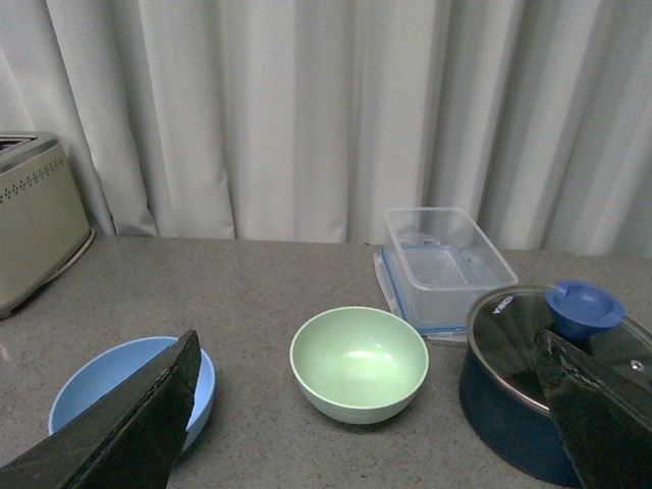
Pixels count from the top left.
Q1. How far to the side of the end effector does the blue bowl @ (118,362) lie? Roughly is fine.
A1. Maybe 22cm left.

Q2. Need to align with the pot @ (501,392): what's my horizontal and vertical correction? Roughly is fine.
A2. Just 14cm right and 20cm down.

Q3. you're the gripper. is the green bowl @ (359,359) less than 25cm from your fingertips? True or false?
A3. false

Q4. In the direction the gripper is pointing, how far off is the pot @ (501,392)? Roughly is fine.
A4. Close to 15cm.

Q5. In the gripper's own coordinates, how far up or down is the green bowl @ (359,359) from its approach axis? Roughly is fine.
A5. Go 26cm down.

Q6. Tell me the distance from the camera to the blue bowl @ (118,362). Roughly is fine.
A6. Around 40cm.

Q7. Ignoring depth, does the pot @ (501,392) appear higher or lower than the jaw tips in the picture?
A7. In the picture, the pot @ (501,392) appears lower than the jaw tips.

